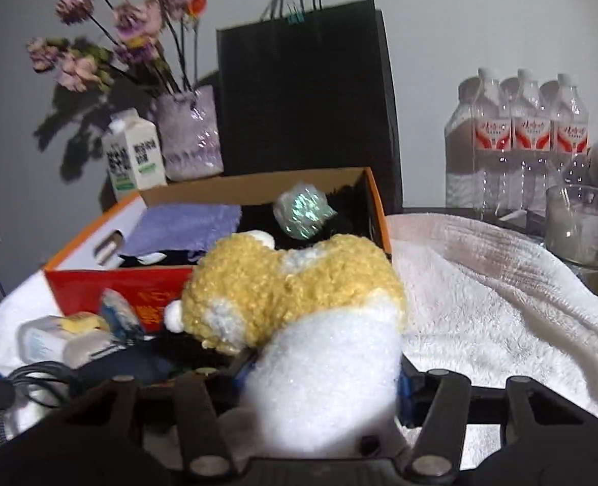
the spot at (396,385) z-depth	10 centimeters
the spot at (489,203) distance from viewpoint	56 centimeters
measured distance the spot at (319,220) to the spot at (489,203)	33 centimeters
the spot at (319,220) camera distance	40 centimeters
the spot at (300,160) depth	53 centimeters
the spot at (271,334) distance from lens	12 centimeters
